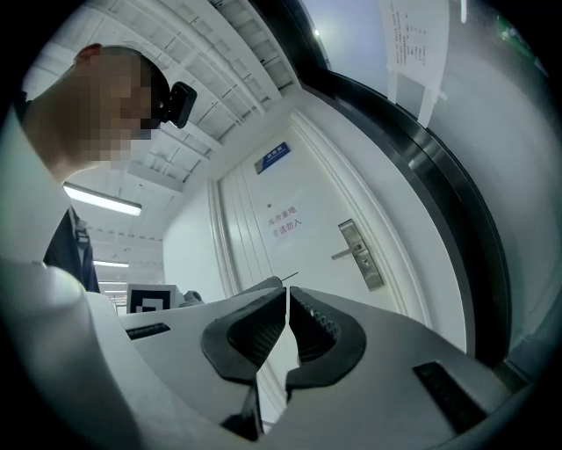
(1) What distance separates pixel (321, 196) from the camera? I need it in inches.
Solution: ~26.2 inches
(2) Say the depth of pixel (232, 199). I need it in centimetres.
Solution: ~99.1 centimetres
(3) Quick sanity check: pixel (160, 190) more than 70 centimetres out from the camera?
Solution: yes
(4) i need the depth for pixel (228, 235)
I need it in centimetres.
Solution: ~92.9 centimetres
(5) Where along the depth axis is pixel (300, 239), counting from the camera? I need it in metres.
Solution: ~0.673 metres
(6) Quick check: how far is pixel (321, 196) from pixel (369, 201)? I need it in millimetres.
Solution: ~235 millimetres
